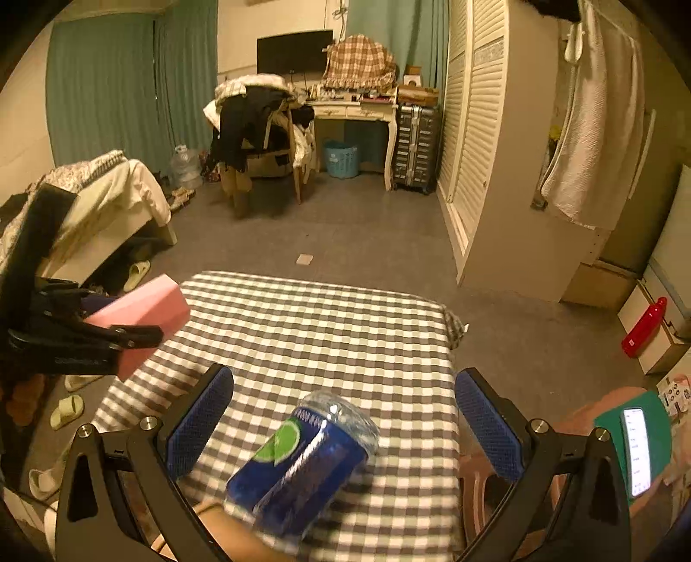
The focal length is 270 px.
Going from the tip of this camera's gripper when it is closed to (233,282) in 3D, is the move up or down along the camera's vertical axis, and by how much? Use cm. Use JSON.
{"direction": "up", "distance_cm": 4.9}

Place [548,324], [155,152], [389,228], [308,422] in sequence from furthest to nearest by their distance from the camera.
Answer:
[155,152], [389,228], [548,324], [308,422]

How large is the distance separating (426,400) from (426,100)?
6.602 ft

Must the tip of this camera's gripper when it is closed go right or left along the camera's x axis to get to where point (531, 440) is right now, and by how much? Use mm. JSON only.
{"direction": "right", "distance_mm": 56}

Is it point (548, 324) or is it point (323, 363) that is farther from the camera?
point (548, 324)

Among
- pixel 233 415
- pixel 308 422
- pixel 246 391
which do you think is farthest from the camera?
pixel 246 391

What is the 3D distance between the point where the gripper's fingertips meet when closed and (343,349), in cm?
16.0

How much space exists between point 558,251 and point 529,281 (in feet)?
0.669

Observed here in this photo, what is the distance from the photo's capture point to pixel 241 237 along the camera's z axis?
1.432m

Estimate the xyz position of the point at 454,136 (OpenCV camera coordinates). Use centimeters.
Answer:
(73.8, -104.0, 146.5)

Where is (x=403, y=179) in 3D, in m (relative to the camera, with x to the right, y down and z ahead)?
(0.462, -0.875, 1.932)

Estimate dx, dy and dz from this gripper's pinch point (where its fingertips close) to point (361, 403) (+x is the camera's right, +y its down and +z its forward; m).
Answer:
(0.015, 0.070, 0.108)

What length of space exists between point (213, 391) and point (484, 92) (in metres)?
1.468

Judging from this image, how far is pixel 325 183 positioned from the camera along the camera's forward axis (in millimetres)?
2078

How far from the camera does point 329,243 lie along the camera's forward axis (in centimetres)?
138.4

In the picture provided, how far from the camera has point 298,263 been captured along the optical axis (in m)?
1.248

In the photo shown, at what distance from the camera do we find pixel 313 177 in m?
2.179

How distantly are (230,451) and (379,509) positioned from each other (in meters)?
0.138

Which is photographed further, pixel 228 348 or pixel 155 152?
pixel 155 152

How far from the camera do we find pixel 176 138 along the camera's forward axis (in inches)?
94.56

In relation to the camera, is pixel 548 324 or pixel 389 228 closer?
pixel 548 324

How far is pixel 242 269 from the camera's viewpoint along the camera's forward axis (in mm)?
1206

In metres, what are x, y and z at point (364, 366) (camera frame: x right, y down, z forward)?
(0.020, 0.079, 0.270)

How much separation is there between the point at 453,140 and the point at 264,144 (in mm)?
1231

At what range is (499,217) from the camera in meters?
0.878

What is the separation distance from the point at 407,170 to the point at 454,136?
1.584 feet

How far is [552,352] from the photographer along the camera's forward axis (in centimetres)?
84.0
